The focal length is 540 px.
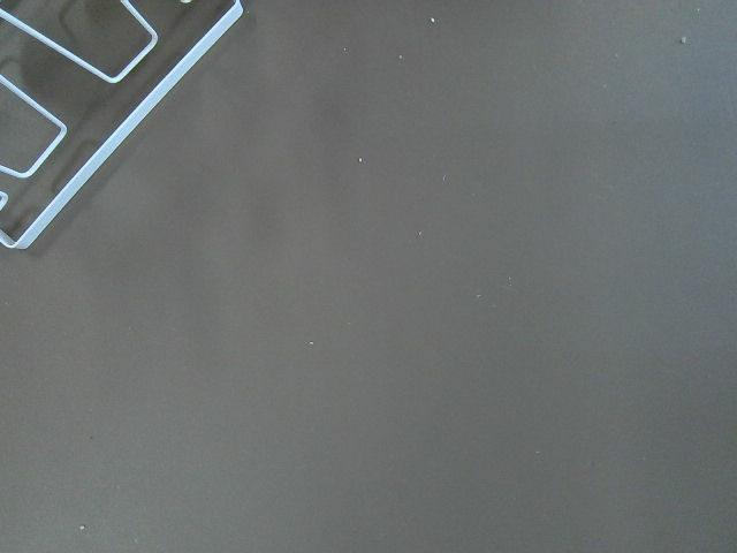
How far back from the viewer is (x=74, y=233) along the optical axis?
14.64 inches

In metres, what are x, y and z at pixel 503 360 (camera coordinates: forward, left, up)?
(0.380, -0.095, -0.057)

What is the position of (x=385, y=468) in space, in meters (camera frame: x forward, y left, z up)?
(0.378, -0.011, -0.133)

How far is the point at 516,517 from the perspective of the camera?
0.38 m

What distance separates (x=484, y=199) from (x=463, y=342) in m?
0.10

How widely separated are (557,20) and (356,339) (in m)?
0.27

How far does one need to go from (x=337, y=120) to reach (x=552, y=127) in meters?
0.15

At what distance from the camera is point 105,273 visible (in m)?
0.37

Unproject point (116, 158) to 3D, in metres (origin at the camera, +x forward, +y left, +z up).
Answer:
(0.373, 0.176, 0.084)

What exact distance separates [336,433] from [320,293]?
0.10m

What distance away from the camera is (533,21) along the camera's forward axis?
1.244ft

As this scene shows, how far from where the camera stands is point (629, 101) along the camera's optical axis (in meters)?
0.38

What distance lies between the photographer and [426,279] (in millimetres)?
378

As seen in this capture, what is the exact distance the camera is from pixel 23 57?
37.2 centimetres

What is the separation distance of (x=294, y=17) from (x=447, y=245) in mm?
193

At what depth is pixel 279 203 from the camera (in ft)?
1.23

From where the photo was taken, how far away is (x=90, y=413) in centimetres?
37.3

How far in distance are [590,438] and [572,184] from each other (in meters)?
0.18
